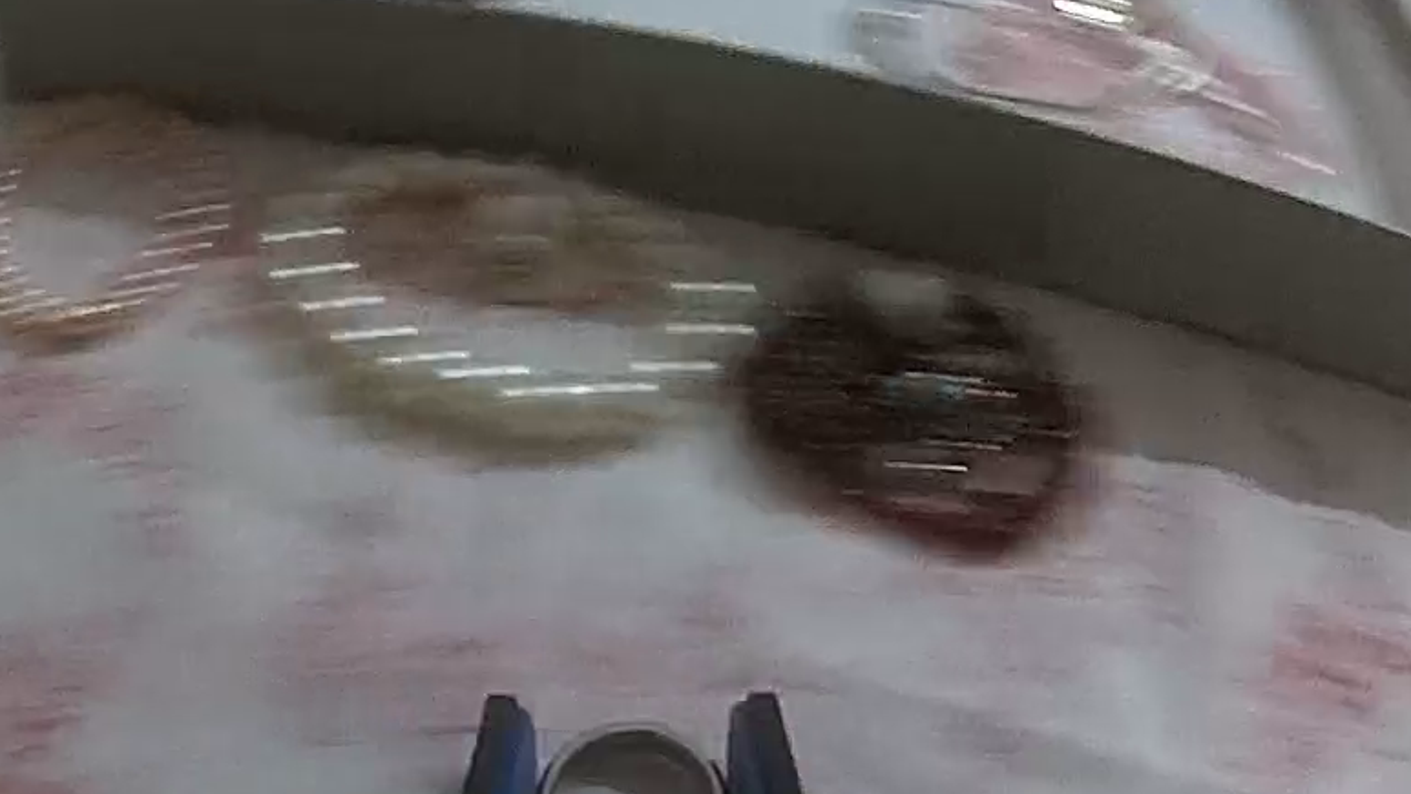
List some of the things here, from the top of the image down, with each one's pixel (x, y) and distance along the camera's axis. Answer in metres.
- white pearl bracelet: [528, 238]; 0.190 m
- dark red beaded bracelet: [930, 411]; 0.161 m

